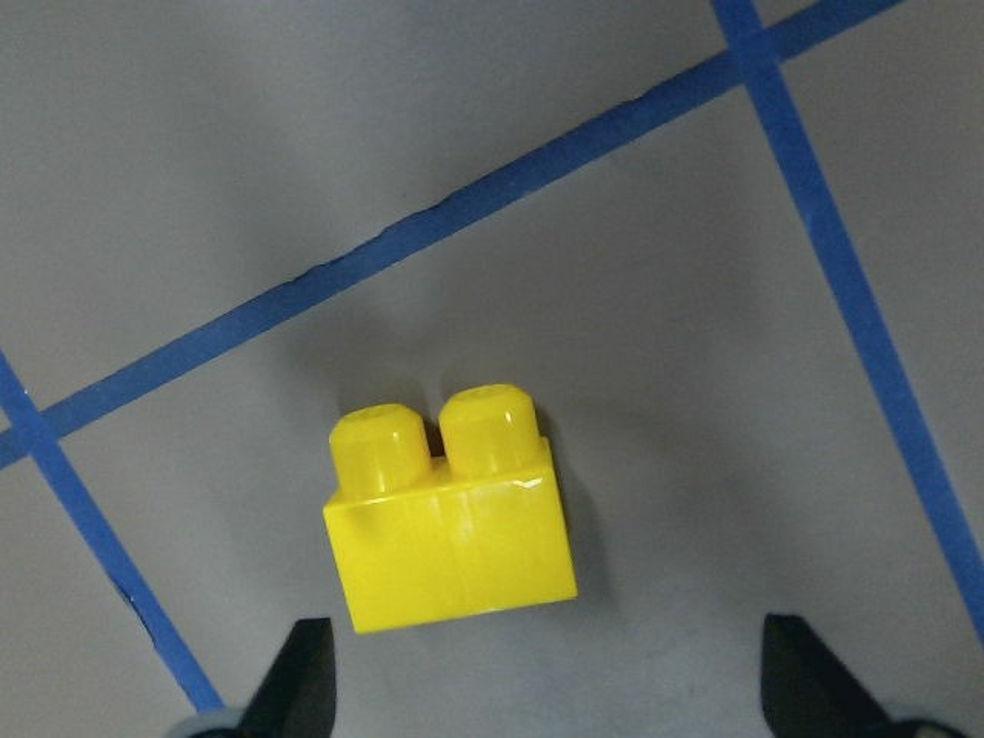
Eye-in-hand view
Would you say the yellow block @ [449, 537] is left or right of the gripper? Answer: left
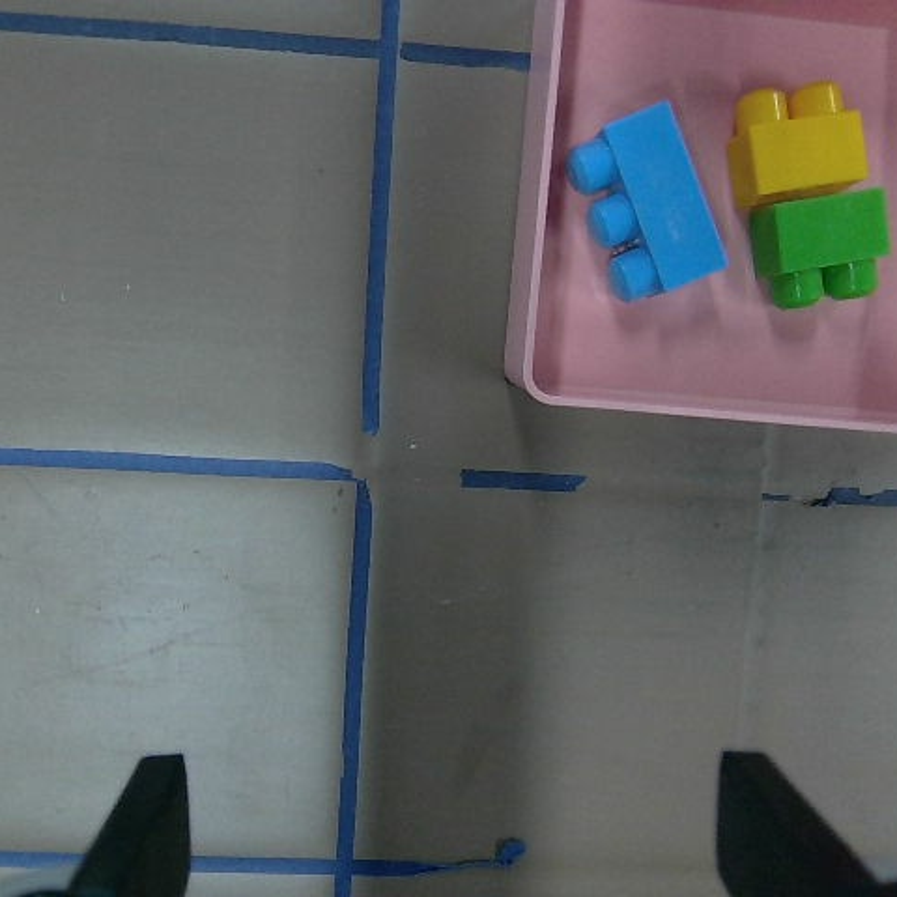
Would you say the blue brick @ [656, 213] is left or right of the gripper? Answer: right
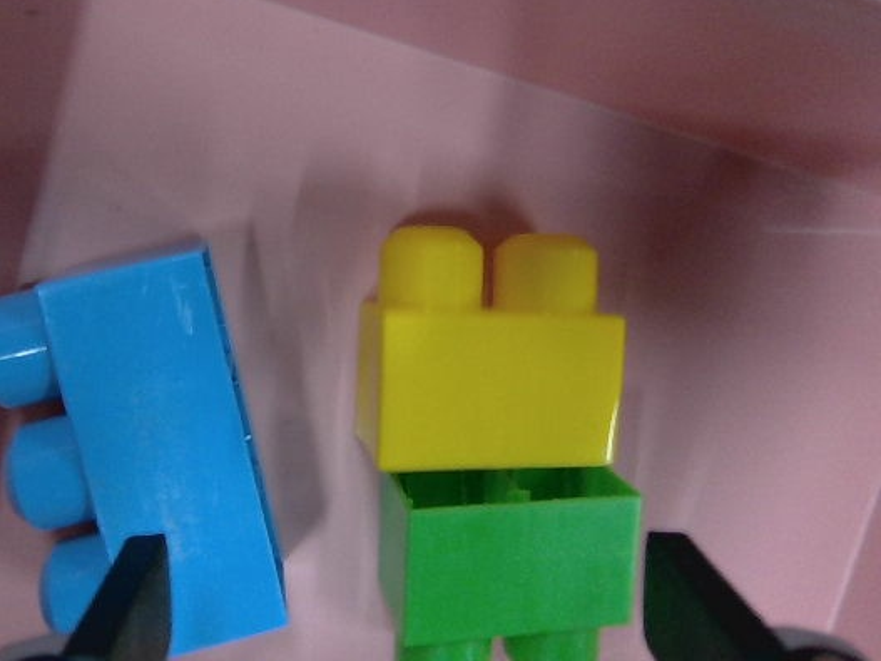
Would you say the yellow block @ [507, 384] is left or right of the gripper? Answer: right
